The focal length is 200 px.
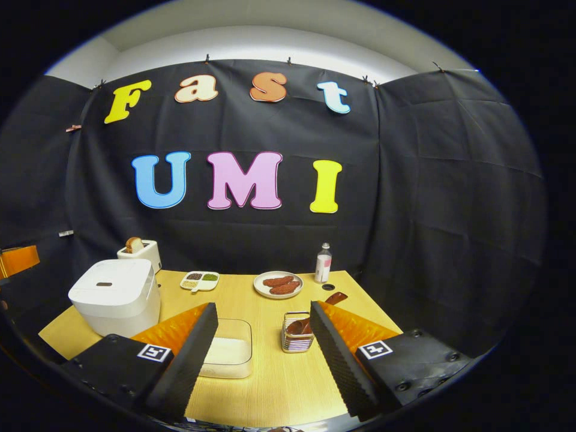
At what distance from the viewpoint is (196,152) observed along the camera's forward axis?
0.80 metres

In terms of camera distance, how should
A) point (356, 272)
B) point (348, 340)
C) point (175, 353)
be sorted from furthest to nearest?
1. point (356, 272)
2. point (348, 340)
3. point (175, 353)

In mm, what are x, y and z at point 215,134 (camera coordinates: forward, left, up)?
(805, 333, 452)

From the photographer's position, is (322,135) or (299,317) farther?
(322,135)

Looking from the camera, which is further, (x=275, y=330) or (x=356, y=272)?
(x=356, y=272)

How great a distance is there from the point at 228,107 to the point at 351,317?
103.4cm

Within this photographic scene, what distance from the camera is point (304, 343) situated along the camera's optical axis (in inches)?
14.51

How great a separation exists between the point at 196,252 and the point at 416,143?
4.507 ft

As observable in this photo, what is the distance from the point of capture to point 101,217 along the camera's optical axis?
61.0 cm

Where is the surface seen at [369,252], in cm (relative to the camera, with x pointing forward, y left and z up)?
(109.6, -51.0, -24.6)

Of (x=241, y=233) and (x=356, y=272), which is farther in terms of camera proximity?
(x=356, y=272)

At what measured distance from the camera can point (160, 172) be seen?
0.76 m

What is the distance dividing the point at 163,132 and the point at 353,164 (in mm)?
1024

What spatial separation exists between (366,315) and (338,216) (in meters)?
0.62

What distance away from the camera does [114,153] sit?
0.64 meters

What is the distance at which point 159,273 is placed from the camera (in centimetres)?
72.9

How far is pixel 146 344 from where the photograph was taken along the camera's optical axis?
0.175ft

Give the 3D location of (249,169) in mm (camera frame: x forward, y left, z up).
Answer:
(876, 178, 251)

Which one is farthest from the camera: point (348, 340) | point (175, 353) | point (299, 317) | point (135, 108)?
point (135, 108)

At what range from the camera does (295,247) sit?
99.6 centimetres

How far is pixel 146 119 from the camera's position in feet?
2.21

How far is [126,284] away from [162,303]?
0.25m

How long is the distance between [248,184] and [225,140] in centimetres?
27.2
